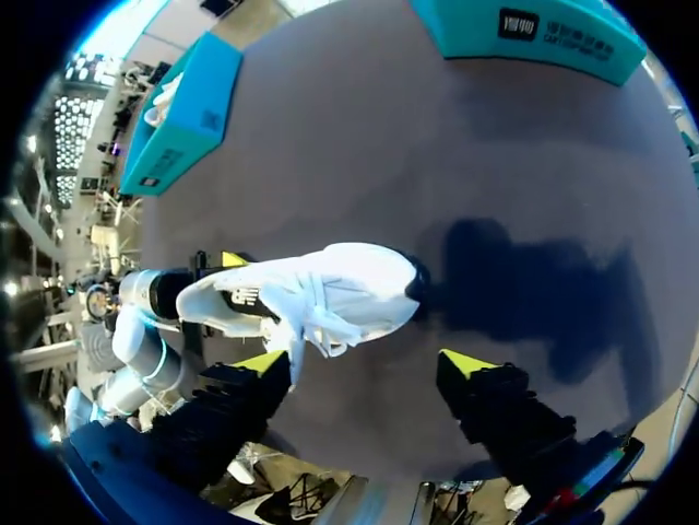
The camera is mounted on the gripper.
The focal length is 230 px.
Question: Tell me if pixel (514,220) is beyond 3 inches from the camera.
Answer: Yes

Question: Tell me if pixel (504,187) is beyond 4 inches from the camera.
Answer: Yes

Question: Tell me if pixel (244,195) is beyond 9.2 inches from the camera.
Answer: Yes

